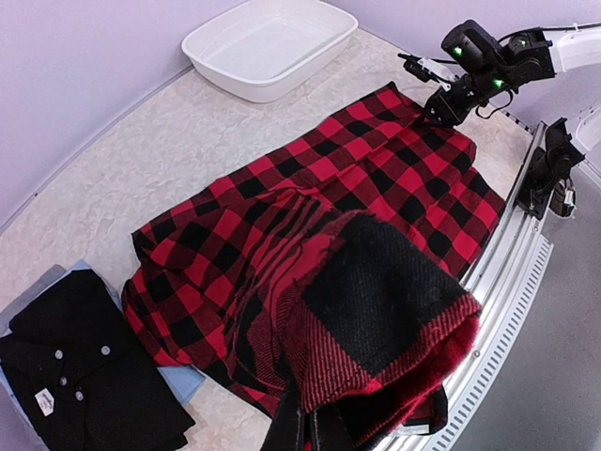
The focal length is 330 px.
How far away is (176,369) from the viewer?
1.293 ft

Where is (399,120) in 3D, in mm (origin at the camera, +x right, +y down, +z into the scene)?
(190, -204, 603)

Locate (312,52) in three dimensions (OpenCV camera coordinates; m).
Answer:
(0.025, -0.402, 0.697)

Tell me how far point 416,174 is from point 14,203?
798mm

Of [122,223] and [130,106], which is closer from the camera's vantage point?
[122,223]

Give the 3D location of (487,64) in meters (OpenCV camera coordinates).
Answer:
(0.274, -0.237, 0.393)

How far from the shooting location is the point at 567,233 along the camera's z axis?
52.2 cm

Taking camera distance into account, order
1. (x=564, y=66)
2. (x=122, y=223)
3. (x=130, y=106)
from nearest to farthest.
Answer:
(x=564, y=66), (x=122, y=223), (x=130, y=106)

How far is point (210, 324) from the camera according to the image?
0.43m

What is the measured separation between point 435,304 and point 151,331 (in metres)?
0.42

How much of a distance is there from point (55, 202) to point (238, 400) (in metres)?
0.49

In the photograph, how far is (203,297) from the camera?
44.2 cm

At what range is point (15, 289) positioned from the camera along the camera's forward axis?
1.442 ft

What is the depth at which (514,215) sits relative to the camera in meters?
0.54

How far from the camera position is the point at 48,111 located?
47.0 centimetres

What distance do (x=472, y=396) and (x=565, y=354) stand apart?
0.21 m

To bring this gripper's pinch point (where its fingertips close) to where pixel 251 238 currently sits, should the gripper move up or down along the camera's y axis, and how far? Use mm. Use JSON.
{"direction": "up", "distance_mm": 33}

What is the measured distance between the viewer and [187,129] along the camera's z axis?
593mm

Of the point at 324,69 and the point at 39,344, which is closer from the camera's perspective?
the point at 39,344

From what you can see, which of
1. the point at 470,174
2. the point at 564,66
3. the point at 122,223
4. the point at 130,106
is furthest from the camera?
the point at 130,106

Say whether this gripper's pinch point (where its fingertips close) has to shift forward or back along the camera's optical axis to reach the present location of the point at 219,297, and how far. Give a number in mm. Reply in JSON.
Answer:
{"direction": "forward", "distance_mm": 347}

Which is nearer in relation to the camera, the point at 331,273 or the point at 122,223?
the point at 331,273

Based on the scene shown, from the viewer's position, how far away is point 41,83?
0.42 meters

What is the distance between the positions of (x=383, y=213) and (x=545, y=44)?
0.37 m

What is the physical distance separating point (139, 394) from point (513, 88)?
0.68 m

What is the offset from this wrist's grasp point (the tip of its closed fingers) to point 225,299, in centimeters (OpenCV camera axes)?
(-10.4, 4.9, 34.5)

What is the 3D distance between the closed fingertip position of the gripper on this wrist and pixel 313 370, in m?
0.02
